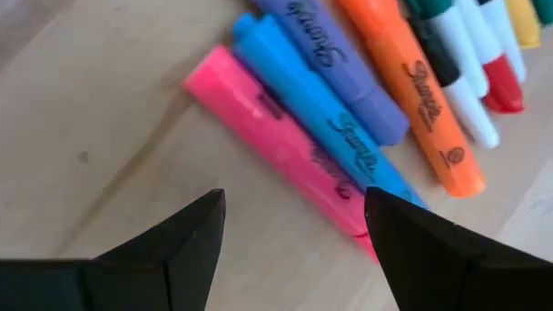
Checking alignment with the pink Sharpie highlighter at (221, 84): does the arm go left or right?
Left
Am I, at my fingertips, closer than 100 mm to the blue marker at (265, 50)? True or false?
True
